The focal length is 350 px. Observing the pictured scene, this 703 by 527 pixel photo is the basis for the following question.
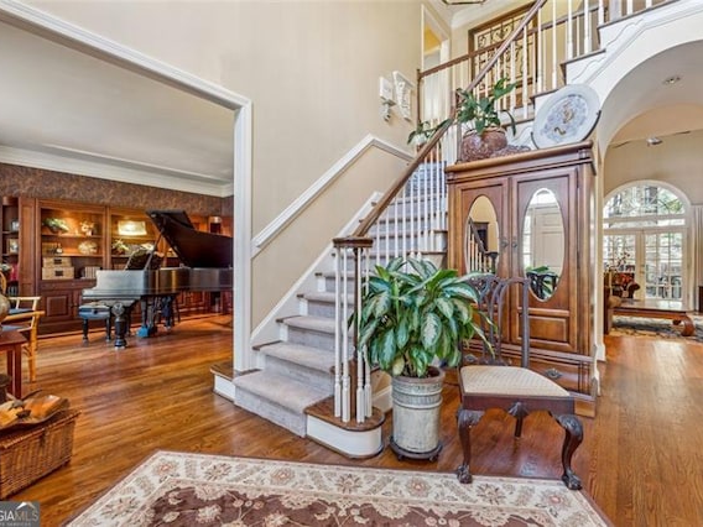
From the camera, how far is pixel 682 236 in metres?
7.74

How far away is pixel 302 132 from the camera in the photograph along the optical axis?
3.38 metres

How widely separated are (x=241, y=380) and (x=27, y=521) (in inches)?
51.1

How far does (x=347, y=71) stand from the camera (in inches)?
153

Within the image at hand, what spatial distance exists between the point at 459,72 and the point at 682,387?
4513 millimetres

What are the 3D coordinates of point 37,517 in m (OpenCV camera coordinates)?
(-1.30, 1.06, 1.48)

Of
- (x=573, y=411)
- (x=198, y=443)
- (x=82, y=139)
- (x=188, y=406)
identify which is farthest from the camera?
(x=82, y=139)

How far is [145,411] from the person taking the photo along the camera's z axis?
8.44 feet

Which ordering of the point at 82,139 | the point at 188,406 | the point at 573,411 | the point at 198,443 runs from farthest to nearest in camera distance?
the point at 82,139 → the point at 188,406 → the point at 198,443 → the point at 573,411

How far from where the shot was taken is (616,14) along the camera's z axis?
3.08 m

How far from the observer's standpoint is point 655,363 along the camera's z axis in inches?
147

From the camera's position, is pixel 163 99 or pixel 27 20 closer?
pixel 27 20

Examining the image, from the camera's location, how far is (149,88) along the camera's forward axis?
344 cm

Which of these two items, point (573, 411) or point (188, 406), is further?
point (188, 406)

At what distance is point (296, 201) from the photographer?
3280 millimetres

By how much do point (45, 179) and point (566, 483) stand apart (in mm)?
7121

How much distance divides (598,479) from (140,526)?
2111mm

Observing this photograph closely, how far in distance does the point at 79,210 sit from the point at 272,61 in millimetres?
4570

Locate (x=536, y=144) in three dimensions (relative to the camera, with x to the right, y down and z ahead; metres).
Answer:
(1.53, -0.98, 2.84)

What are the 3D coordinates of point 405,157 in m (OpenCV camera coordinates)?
(0.75, -1.47, 4.82)

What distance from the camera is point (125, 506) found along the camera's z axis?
157cm

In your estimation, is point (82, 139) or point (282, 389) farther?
point (82, 139)

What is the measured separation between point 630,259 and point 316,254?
340 inches
